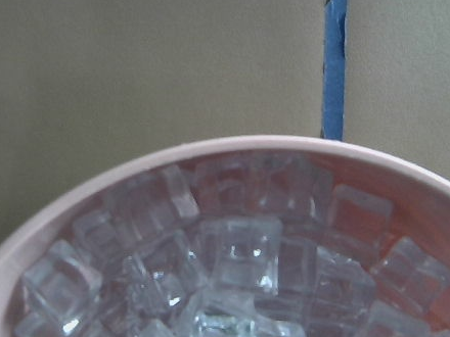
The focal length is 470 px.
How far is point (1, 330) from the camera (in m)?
0.17
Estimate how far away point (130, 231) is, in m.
0.17
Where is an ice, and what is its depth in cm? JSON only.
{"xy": [412, 279], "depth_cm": 17.9}
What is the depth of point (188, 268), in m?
0.17
